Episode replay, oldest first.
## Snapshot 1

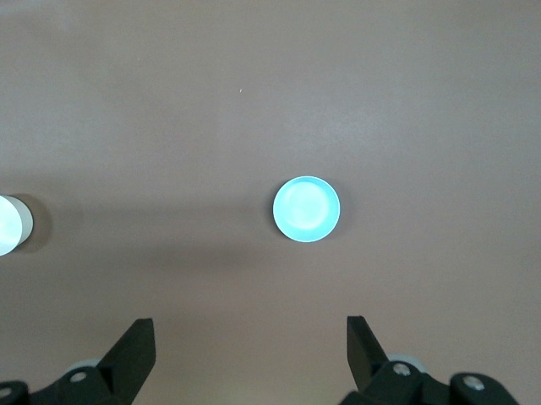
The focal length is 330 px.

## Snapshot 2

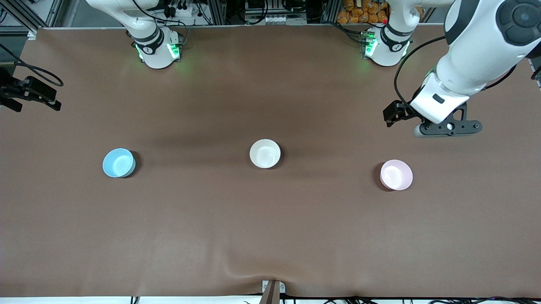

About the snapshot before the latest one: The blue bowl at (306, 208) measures 122mm across.
